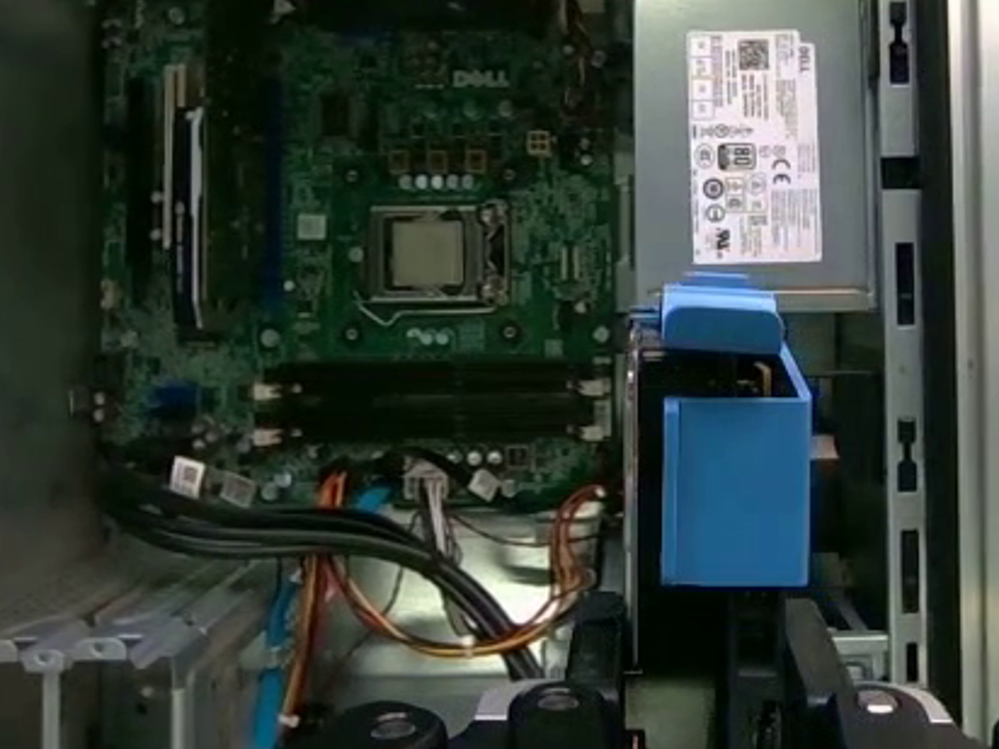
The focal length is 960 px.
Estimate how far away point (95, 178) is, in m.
0.449
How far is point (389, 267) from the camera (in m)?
0.450
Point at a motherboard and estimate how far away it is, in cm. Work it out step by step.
Position in the image: (360, 224)
Opposite edges: (102, 247), (611, 260)
Apparent span = sqrt((611 - 102)**2 + (260 - 247)**2) = 509 px
Physical span ~ 24.1 cm
Depth = focal length * physical span / apparent span = 960 * 24.1 / 509 = 45.5 cm
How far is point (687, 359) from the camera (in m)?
0.137
